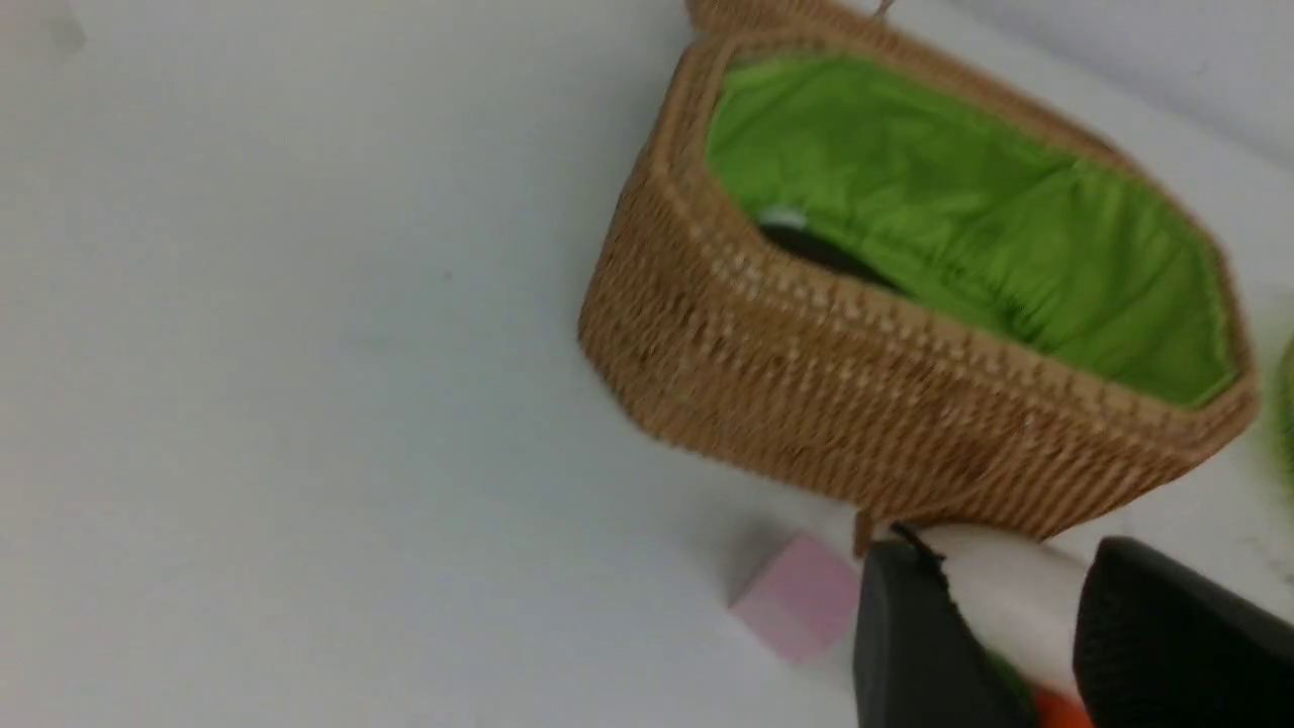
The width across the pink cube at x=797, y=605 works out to 4.6 centimetres.
